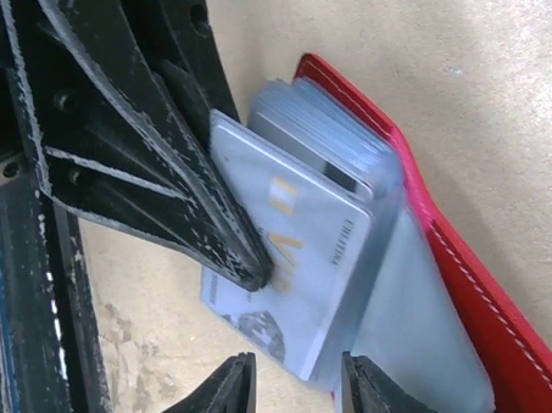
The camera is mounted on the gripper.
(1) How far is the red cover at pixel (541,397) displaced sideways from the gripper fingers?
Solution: 0.051 m to the right.
